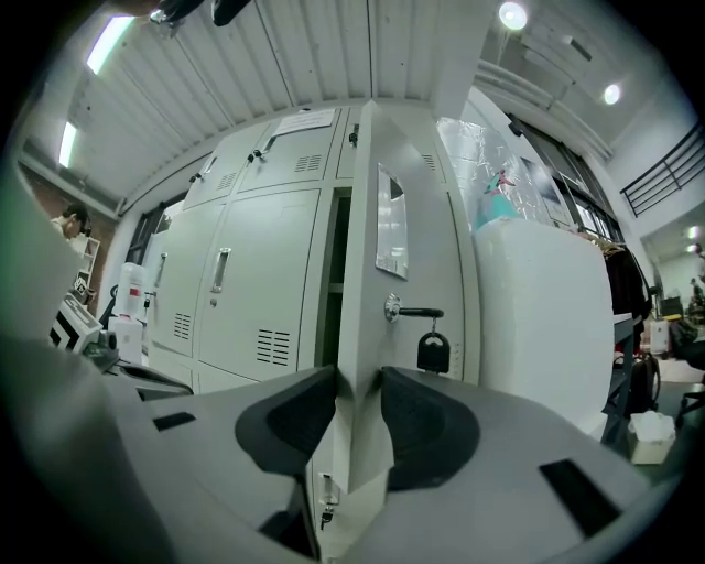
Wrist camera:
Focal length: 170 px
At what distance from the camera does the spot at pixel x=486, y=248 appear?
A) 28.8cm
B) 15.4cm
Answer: A
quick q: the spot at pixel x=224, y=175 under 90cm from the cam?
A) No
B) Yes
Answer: B
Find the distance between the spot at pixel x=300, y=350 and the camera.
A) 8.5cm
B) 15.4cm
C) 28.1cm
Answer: C
